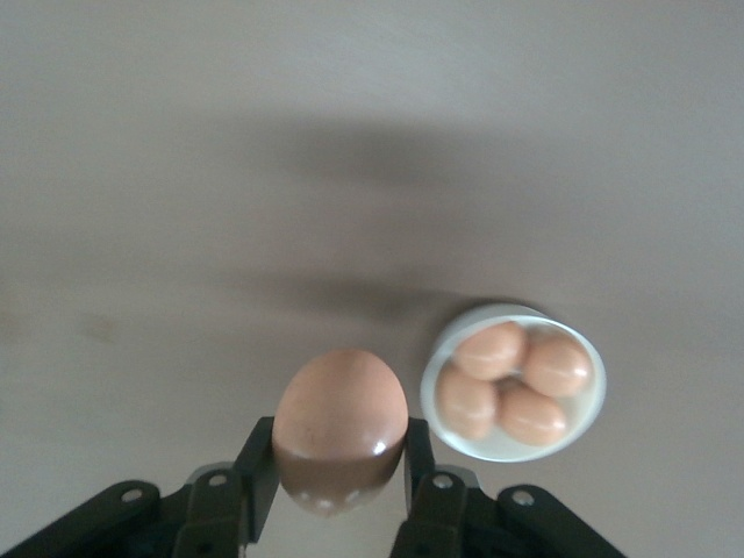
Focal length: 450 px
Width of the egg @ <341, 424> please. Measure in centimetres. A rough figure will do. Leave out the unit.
4

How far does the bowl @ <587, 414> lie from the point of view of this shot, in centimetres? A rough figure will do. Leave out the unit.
31

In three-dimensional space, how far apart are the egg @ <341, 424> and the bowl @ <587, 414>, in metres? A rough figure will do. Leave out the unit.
0.24

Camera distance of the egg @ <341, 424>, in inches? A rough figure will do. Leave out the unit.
5

